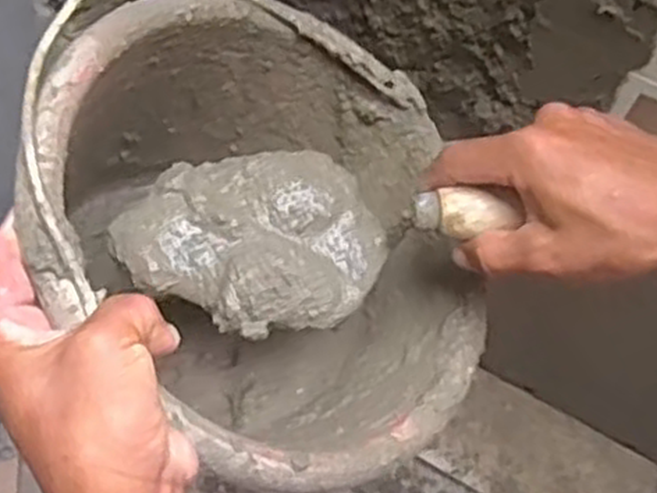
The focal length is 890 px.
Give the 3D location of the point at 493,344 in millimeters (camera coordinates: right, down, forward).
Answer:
(269, 160, 1456)

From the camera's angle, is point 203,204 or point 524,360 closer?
point 203,204

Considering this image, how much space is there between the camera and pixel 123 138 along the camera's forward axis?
0.509 meters

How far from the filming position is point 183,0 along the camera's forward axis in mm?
442

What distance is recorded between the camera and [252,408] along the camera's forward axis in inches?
20.04

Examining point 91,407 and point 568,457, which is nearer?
point 91,407

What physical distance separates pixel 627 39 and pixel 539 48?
0.272ft

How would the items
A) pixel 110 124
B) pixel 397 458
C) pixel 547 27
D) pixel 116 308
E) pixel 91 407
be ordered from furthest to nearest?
pixel 547 27 > pixel 110 124 > pixel 397 458 > pixel 116 308 > pixel 91 407

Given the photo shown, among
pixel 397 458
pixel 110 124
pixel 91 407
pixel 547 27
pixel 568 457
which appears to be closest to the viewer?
pixel 91 407

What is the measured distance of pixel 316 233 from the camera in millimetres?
452

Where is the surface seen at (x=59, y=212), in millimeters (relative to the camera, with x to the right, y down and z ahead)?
(-111, -14, 365)

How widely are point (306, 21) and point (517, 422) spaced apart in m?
1.045

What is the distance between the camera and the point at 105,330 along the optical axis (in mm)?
328

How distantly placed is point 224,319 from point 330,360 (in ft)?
0.364

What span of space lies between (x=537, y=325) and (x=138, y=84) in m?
1.072

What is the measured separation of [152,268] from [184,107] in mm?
121

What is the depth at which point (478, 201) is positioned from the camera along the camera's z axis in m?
0.425

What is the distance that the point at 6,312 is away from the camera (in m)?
0.344

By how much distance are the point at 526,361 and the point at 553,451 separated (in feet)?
0.490

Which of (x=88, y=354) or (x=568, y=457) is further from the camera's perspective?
(x=568, y=457)

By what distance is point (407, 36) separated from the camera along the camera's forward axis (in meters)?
0.864

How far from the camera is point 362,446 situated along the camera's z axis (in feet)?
1.366

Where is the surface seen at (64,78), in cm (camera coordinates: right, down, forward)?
(-11.7, -7.4, 39.1)
